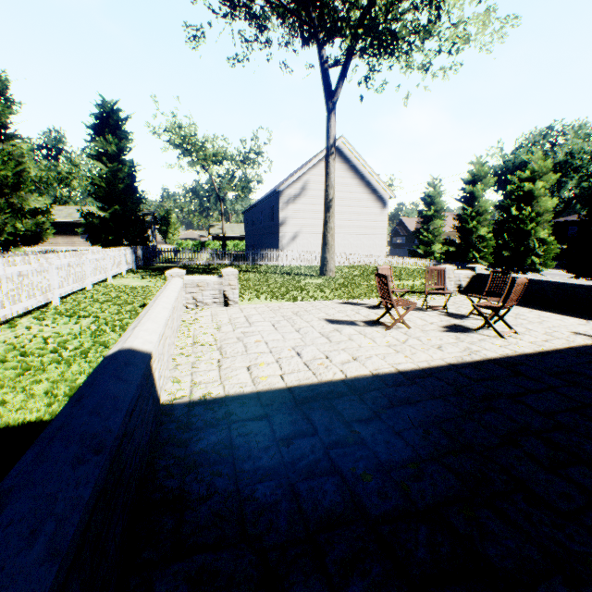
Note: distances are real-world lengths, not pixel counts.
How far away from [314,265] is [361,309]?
1498 centimetres

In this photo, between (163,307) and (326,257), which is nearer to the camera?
(163,307)

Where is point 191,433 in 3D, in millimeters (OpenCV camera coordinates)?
(-963, 1260, 2715)

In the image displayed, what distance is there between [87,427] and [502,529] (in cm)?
246

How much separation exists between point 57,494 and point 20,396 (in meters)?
3.18

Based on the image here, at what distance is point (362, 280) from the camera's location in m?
14.3

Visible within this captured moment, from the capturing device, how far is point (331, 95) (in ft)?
48.2

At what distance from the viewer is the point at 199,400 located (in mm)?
3289

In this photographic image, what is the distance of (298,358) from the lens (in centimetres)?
450

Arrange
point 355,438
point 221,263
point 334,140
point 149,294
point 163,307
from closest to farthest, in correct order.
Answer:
point 355,438 → point 163,307 → point 149,294 → point 334,140 → point 221,263

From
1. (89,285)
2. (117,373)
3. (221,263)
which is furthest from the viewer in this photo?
(221,263)

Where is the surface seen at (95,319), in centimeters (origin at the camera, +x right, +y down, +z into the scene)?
(-448, 53, 662)

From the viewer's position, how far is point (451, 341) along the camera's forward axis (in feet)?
17.6

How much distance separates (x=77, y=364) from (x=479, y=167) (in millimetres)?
33756

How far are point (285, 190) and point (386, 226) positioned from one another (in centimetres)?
998

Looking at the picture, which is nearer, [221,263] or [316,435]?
[316,435]

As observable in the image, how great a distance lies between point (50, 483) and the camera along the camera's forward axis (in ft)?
3.62

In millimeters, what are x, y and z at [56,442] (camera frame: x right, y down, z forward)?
(-1059, 649, 1311)

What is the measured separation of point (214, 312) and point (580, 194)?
83.9 metres

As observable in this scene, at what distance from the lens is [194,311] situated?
7.49 m

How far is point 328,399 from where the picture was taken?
334 cm

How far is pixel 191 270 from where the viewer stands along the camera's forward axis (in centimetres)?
1792

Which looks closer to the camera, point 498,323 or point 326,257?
point 498,323
